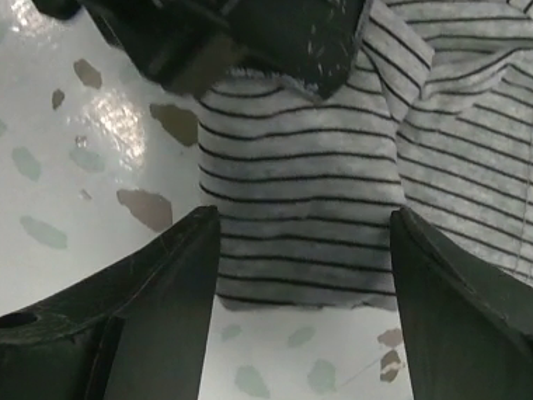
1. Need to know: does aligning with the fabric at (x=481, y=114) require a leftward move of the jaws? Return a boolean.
False
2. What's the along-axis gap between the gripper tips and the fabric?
41 millimetres
